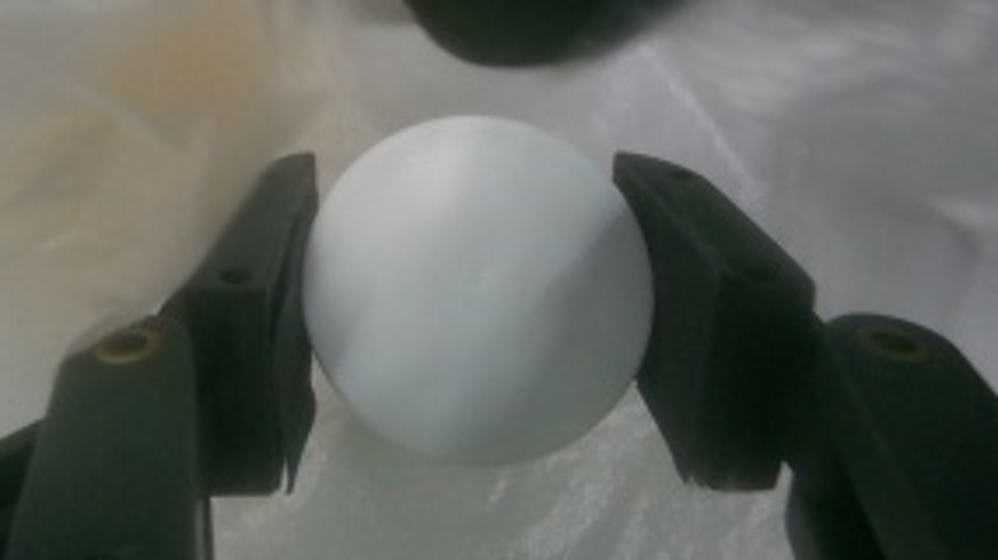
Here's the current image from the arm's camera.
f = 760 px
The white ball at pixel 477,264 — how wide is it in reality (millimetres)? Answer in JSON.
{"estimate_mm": 35}
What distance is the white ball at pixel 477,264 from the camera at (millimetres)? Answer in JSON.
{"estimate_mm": 72}
